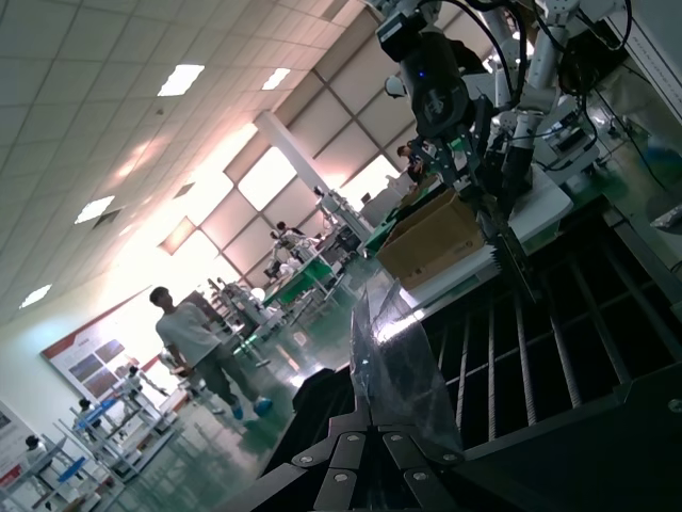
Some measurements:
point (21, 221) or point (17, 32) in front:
point (17, 32)
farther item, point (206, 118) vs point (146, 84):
point (206, 118)
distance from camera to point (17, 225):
5.12 metres
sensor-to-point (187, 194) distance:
8.03 metres
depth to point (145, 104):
5.07 metres
